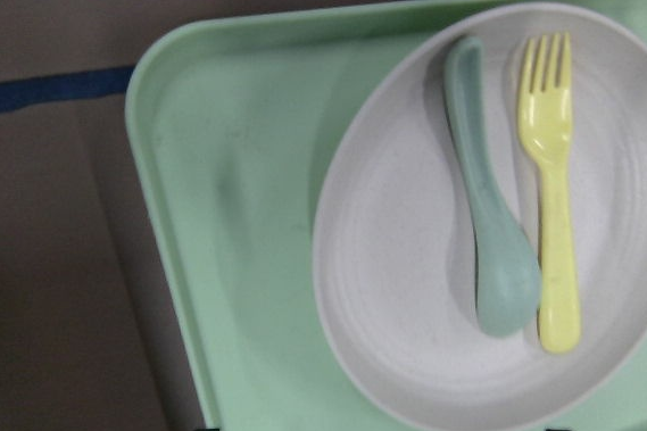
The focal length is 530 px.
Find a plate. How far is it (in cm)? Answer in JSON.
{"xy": [393, 232], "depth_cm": 25.5}
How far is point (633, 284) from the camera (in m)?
0.294
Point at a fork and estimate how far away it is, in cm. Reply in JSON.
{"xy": [545, 86], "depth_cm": 24.4}
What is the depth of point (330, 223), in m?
0.239
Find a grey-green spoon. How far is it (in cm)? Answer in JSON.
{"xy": [507, 265], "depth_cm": 26.4}
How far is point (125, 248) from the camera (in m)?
0.227
